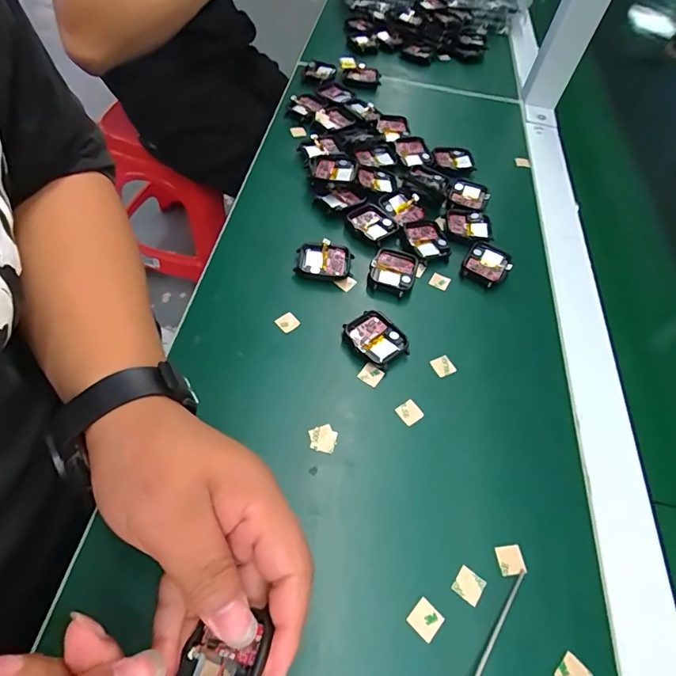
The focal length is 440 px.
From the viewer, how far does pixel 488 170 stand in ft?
1.79

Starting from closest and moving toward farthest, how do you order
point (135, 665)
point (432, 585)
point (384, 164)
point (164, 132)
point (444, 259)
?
1. point (135, 665)
2. point (432, 585)
3. point (444, 259)
4. point (384, 164)
5. point (164, 132)

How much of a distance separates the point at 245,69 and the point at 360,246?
643 millimetres

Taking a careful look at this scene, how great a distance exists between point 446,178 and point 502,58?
1.100ft

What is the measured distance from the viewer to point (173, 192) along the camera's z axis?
990 mm

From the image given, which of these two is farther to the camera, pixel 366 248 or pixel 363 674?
pixel 366 248

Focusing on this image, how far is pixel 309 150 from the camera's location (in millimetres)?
466

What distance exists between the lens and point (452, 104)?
0.58 metres

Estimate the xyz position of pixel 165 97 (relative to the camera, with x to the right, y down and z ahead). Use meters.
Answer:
(-0.306, -0.424, 0.780)

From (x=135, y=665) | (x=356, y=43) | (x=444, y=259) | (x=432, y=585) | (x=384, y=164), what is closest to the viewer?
(x=135, y=665)

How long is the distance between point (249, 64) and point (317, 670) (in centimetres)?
97.7

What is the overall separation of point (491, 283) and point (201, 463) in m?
0.28

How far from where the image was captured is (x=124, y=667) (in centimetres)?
17.7

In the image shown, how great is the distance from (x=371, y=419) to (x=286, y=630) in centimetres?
14.4

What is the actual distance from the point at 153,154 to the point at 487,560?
0.92 metres

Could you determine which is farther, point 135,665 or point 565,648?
point 565,648

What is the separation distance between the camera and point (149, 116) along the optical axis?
0.82 m

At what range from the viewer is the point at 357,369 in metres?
0.33

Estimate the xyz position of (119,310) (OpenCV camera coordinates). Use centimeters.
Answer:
(-13.1, -1.6, 26.4)

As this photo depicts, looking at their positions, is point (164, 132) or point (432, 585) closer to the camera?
point (432, 585)

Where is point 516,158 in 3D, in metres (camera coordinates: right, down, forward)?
(0.201, -0.202, 0.496)

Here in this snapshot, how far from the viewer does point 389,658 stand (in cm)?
22.8

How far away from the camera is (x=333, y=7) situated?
0.70 m
